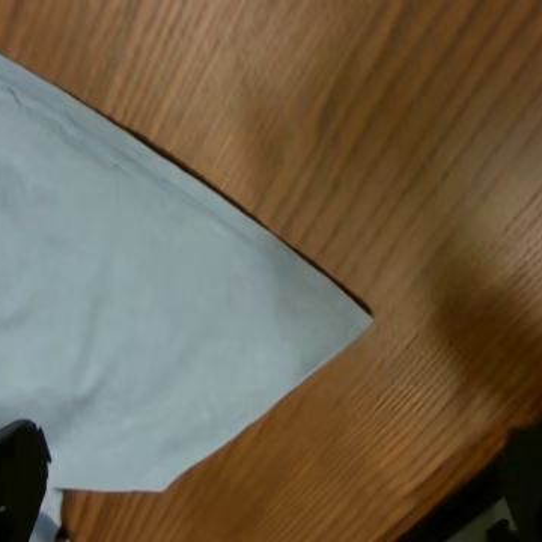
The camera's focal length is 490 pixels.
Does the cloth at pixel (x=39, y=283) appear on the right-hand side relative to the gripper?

no

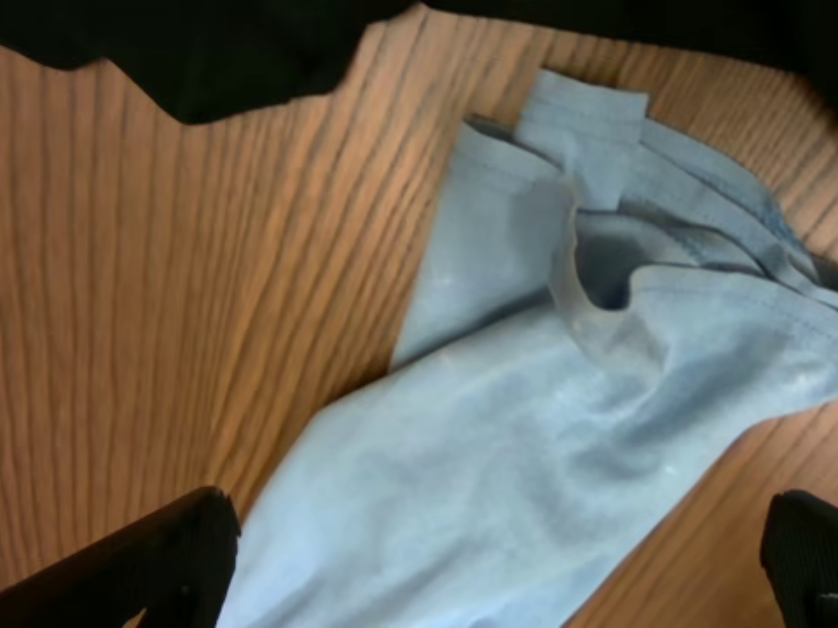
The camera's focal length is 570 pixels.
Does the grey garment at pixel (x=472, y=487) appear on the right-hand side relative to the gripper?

no

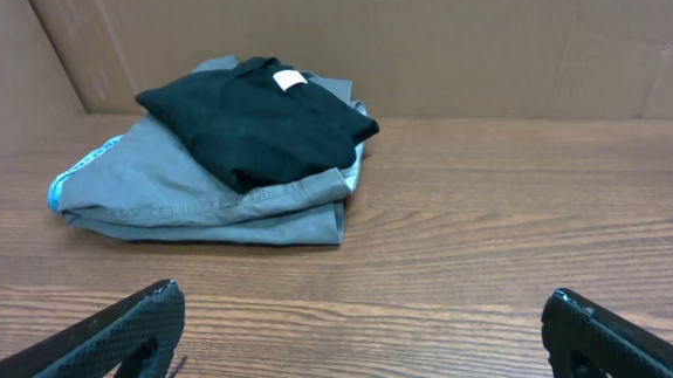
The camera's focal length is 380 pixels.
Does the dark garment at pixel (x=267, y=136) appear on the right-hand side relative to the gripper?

no

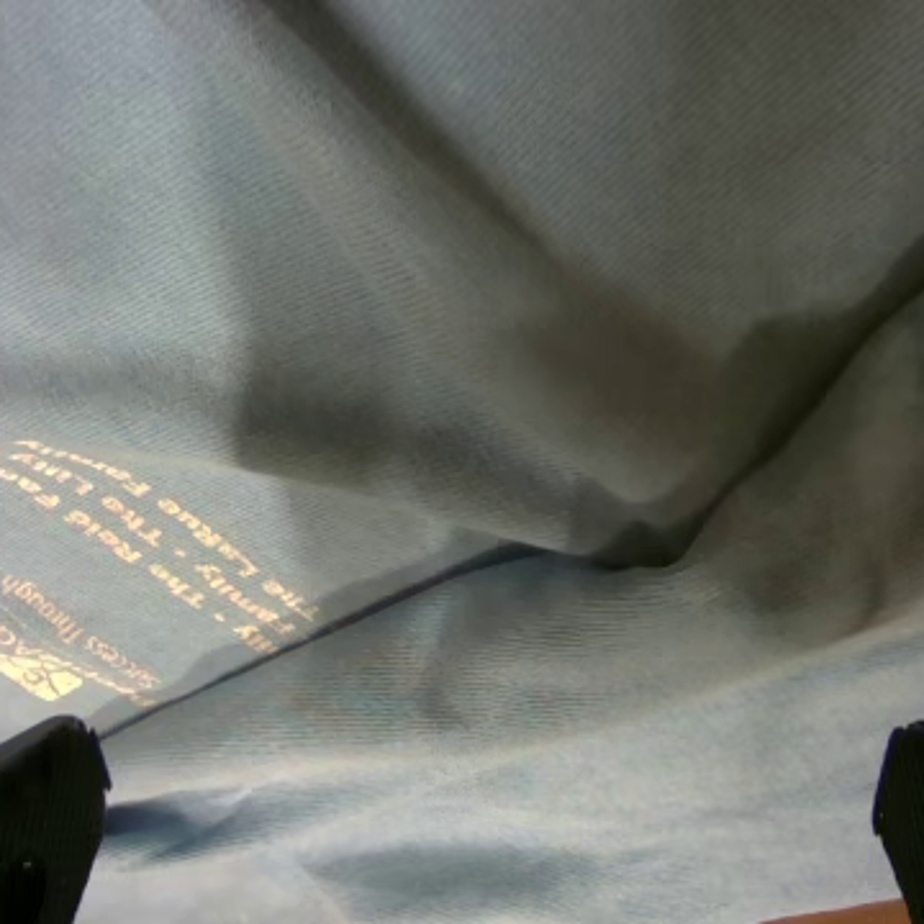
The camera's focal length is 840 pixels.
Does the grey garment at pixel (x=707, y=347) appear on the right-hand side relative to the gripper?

yes

